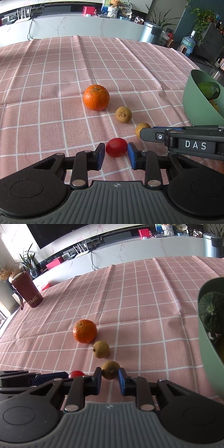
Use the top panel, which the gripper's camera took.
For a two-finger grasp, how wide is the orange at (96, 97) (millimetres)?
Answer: about 43 mm
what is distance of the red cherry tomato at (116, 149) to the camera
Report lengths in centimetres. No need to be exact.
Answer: about 15 cm
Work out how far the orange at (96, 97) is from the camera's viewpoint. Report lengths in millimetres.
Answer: about 192 mm
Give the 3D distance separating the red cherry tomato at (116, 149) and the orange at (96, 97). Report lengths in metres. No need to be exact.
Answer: about 0.09 m
